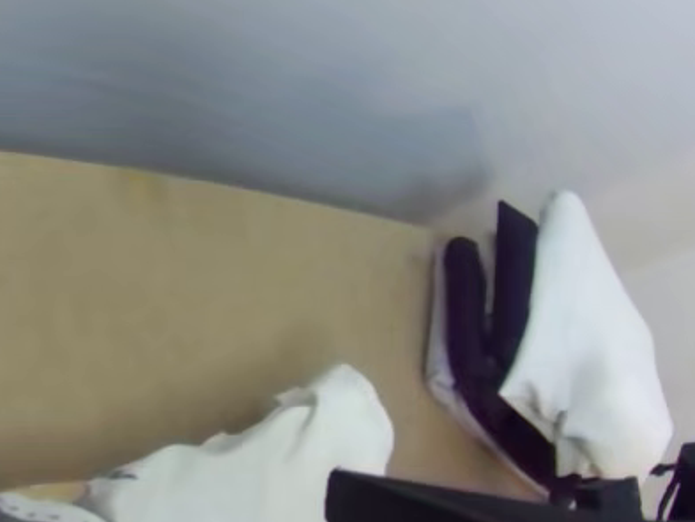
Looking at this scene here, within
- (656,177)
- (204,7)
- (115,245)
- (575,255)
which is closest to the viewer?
(115,245)

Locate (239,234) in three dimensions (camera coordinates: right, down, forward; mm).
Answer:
(-77, -19, 433)

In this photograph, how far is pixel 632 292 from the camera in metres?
1.883

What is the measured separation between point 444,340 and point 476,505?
47.5 centimetres

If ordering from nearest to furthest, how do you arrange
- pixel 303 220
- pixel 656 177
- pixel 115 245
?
1. pixel 115 245
2. pixel 303 220
3. pixel 656 177

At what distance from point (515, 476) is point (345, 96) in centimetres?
44.6

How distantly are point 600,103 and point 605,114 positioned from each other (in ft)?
0.119

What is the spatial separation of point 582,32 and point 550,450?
1.358ft

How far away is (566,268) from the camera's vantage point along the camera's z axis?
1.754 feet

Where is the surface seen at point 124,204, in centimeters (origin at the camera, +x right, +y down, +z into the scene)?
(-13.8, -3.7, 36.4)

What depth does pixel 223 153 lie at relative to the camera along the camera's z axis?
638 millimetres

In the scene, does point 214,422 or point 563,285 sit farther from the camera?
point 563,285

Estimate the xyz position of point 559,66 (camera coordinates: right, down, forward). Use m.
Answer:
(0.249, -0.214, 0.633)

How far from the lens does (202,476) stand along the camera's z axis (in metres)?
0.268

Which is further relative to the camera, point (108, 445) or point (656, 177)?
point (656, 177)

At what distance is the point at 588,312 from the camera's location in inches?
21.43

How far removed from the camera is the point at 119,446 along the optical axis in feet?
1.004

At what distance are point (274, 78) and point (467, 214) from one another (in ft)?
1.821

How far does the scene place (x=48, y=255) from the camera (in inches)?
12.28

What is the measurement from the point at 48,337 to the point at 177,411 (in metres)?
0.091

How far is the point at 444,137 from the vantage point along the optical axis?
29.01 inches

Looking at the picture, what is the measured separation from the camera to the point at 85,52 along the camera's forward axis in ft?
1.395
